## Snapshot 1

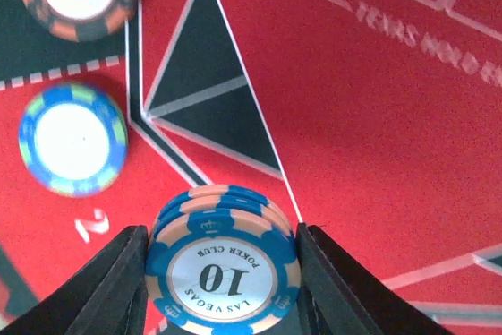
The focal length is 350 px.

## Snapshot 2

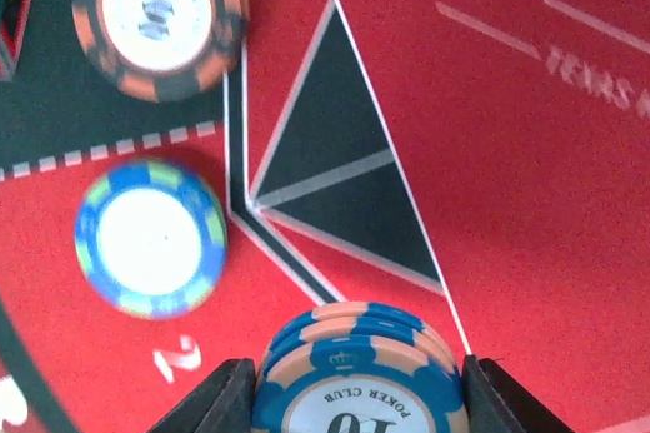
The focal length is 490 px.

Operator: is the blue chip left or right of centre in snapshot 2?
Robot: Left.
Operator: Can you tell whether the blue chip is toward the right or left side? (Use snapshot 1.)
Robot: Left.
